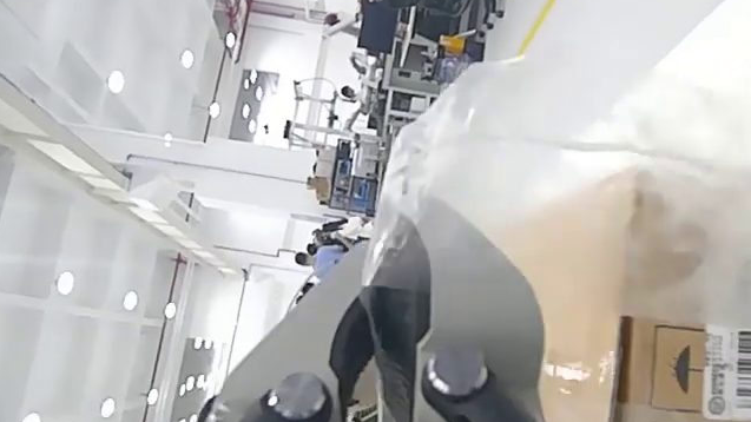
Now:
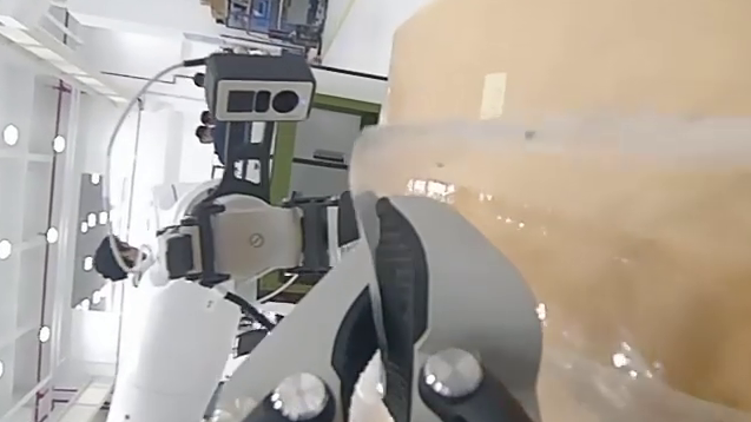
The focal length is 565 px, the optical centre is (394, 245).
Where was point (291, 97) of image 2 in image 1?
hidden
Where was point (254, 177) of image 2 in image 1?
hidden
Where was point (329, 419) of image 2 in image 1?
on the gripper
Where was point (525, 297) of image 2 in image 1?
moved
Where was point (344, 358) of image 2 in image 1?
on the gripper
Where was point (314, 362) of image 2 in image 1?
on the gripper
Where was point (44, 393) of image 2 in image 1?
out of view
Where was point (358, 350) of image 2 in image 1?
on the gripper
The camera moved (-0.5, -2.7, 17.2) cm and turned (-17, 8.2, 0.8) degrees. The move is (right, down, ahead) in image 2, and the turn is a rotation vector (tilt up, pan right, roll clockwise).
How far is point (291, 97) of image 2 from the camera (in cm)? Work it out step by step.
Match in image 1: hidden, so can't triangulate
Depth by eye ≈ 35.8 cm
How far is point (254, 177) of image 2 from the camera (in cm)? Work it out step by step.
Match in image 1: hidden, so can't triangulate
Depth by eye ≈ 39.1 cm
